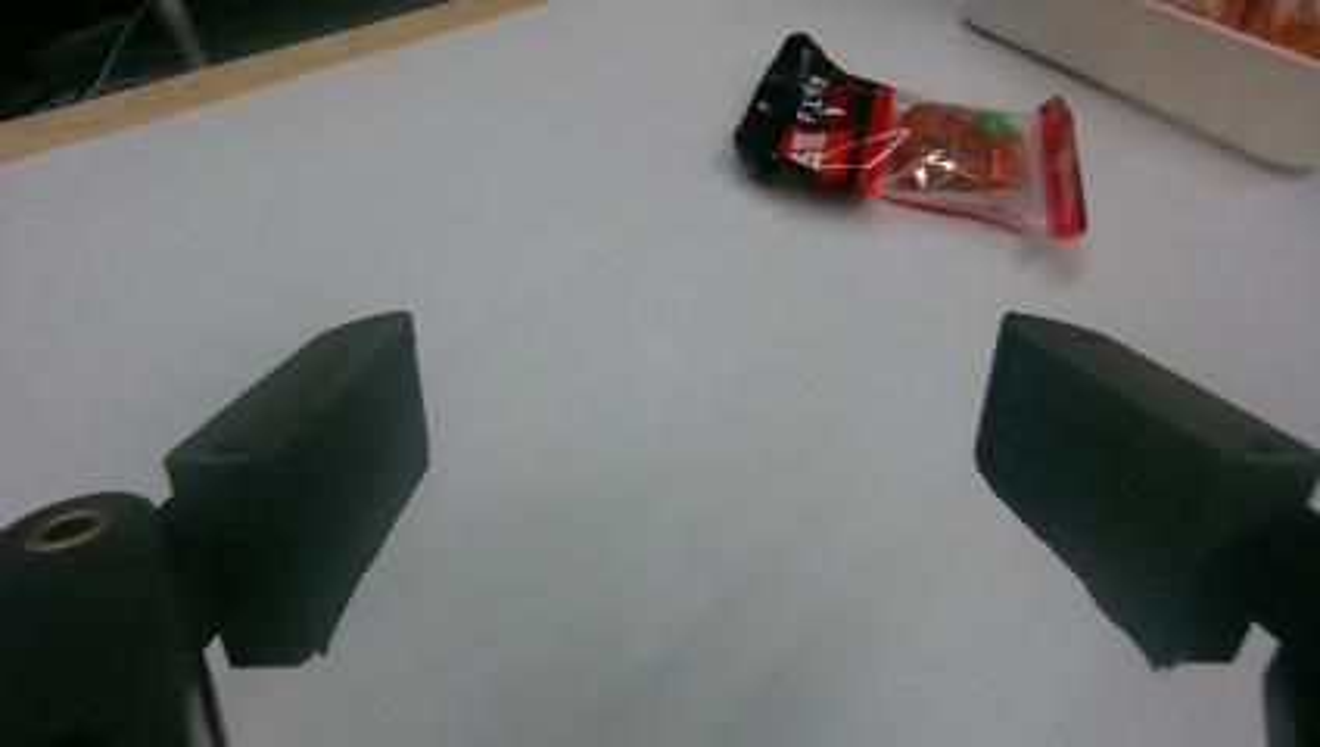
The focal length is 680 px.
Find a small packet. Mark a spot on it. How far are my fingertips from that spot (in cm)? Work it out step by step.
Where the fingertips would meet: at (689, 344), depth ≈ 10.8 cm
Small packet: at (960, 160), depth ≈ 29.8 cm
Ahead = object depth − fingertip depth = 29.8 − 10.8 = 19.0 cm
Right of the fingertips ≈ 12.8 cm
Down from the fingertips ≈ -9.0 cm
Straight-line distance = √(ahead² + right² + down²) = √(19.0² + 12.8² + (-9.0)²) = 24.6 cm
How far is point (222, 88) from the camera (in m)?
0.354
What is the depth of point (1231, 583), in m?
0.066
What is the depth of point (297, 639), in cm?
6.6
